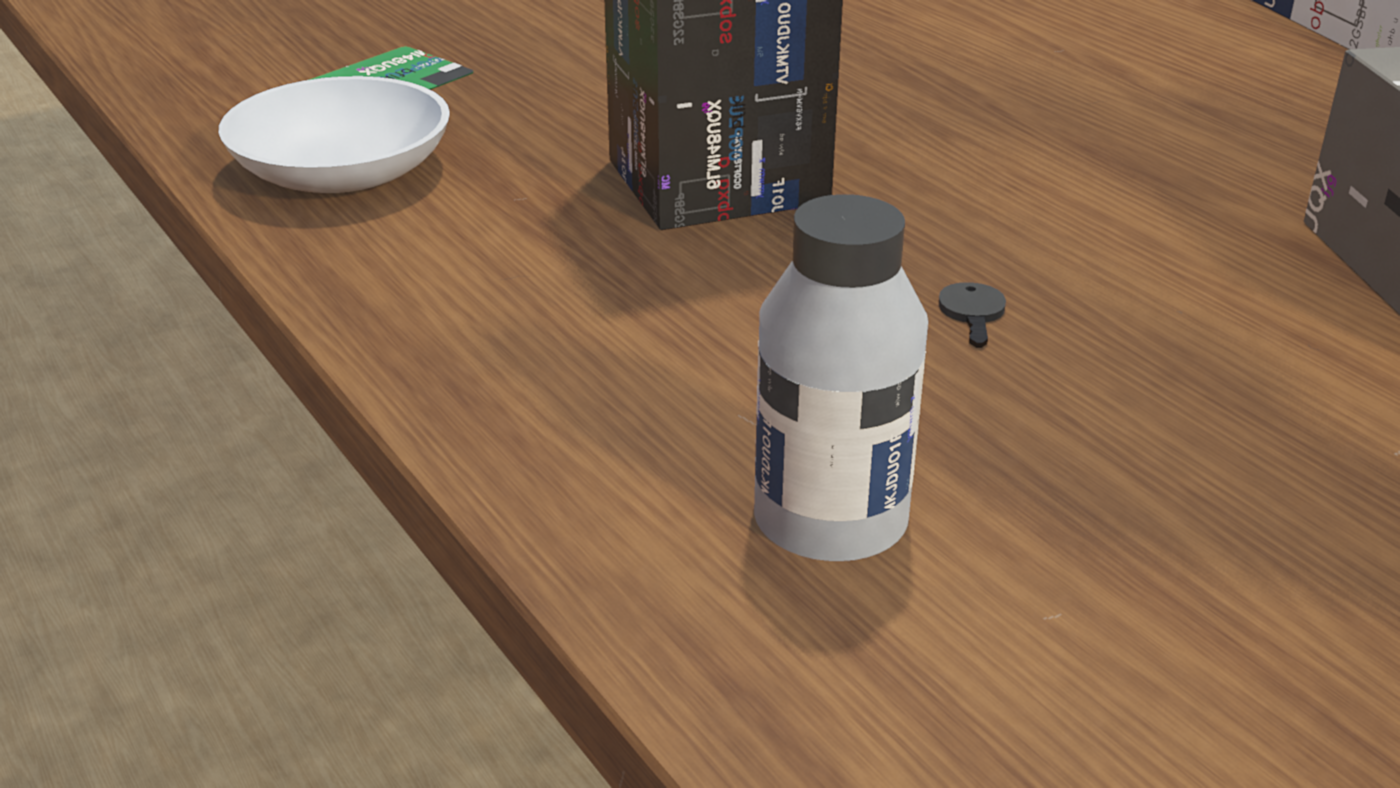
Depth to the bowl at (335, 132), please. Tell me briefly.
0.693 m or so.

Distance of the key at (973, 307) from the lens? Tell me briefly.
0.567 m, roughly.

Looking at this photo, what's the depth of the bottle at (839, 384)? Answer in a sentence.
I'd say 0.415 m.

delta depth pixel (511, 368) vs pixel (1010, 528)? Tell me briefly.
Approximately 0.075 m.

